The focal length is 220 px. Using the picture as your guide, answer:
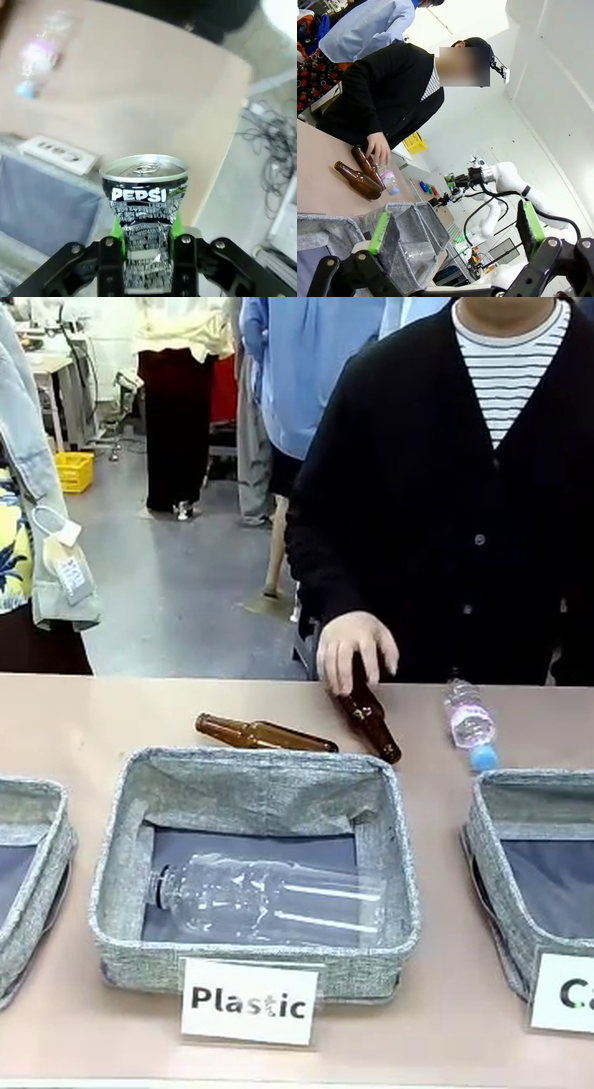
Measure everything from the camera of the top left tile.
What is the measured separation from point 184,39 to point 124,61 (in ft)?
0.380

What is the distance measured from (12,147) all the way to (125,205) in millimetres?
254

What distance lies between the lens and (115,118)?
0.366 meters

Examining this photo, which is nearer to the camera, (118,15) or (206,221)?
(118,15)

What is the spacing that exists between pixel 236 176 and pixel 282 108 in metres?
0.575

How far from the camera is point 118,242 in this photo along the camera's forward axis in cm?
10.6

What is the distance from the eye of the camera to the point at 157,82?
36.9 centimetres

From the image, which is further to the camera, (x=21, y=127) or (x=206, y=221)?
(x=206, y=221)

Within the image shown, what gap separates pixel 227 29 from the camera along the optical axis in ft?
1.306

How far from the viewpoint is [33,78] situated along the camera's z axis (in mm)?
325

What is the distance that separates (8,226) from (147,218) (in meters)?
0.378

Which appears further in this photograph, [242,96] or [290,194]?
[290,194]

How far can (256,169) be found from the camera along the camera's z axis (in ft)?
4.258

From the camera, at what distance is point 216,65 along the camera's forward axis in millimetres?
375

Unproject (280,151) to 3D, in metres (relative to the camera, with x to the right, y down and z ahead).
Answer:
(0.879, 0.014, 1.308)

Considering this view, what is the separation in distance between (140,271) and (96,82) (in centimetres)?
32.3

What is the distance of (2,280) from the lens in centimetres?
47.8

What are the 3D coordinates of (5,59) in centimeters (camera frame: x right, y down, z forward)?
(-27.8, -17.5, 34.8)

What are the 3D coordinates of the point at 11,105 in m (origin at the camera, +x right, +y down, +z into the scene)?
(-0.252, -0.081, 0.353)

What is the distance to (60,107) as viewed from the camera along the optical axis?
360 mm

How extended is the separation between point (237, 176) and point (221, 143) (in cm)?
101.6
